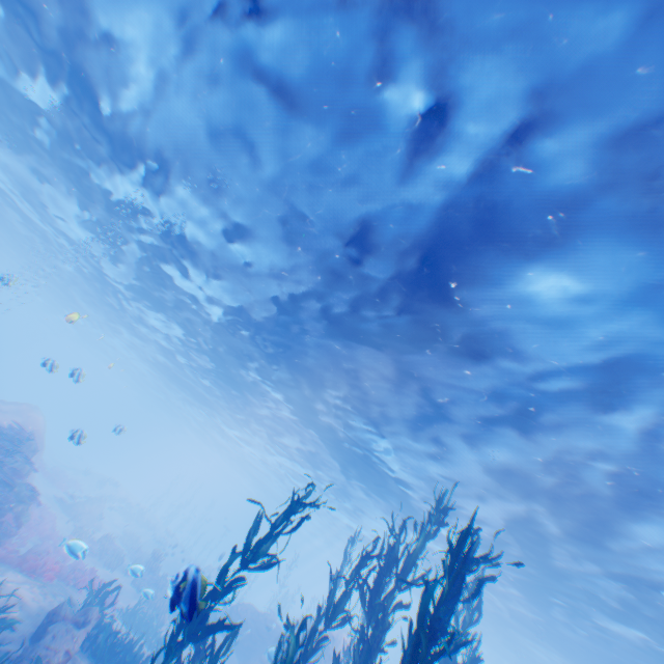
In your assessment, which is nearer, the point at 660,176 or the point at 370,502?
the point at 660,176

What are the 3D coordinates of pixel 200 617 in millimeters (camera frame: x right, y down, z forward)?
(-2380, 5182, 6020)

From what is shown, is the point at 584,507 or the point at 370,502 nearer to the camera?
the point at 584,507

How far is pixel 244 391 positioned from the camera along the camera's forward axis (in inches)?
950

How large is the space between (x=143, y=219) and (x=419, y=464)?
56.8 ft

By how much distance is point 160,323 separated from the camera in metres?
24.6

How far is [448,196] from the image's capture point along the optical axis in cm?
697

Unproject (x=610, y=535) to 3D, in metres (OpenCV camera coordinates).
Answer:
(9.59, 7.02, 11.43)

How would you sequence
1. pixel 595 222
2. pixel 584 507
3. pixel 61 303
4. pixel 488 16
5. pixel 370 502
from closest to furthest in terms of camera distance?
pixel 488 16 < pixel 595 222 < pixel 584 507 < pixel 370 502 < pixel 61 303

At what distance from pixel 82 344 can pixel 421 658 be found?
2906 inches

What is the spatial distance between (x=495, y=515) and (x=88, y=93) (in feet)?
76.1

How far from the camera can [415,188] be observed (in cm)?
725

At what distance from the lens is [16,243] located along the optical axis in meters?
34.6

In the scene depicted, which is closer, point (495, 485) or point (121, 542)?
point (495, 485)

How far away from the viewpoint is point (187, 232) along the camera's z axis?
13.9m

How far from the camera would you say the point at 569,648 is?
2153cm

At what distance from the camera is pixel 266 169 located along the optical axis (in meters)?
9.26

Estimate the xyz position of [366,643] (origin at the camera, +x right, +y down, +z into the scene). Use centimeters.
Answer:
(70, 628, 669)

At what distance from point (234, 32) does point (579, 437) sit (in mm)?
13250

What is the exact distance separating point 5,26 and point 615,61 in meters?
18.2

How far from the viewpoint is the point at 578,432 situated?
30.2ft

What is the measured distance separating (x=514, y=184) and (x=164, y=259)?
16068mm

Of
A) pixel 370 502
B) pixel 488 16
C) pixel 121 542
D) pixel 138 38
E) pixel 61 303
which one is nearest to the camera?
pixel 488 16
